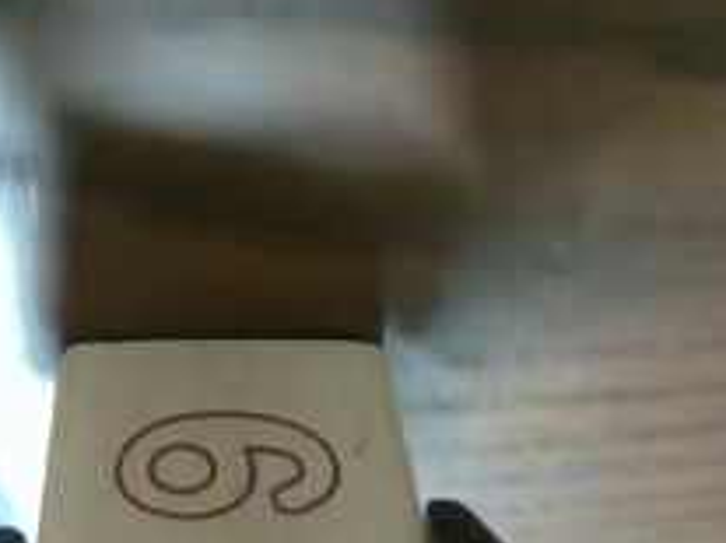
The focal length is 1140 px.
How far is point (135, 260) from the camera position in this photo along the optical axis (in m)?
0.10

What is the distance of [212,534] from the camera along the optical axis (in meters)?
0.09

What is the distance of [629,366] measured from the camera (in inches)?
4.50

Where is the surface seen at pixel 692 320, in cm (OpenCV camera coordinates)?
(3.0, 0.4, 11.2)

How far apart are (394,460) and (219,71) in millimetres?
35

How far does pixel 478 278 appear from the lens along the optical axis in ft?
0.35

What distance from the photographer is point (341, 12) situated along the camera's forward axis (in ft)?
0.29

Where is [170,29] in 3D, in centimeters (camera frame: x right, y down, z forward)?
(-1.5, -1.9, 8.7)

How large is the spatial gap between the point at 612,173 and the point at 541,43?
15mm

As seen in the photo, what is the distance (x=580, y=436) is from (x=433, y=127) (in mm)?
40

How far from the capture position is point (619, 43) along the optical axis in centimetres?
9.4

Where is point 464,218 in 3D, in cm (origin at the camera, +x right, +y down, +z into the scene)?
(0.8, -0.5, 10.1)

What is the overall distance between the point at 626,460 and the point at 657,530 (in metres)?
0.01

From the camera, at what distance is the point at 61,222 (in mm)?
95

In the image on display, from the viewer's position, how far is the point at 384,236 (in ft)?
0.33

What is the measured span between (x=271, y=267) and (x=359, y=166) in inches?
0.49

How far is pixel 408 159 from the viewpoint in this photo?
0.10m
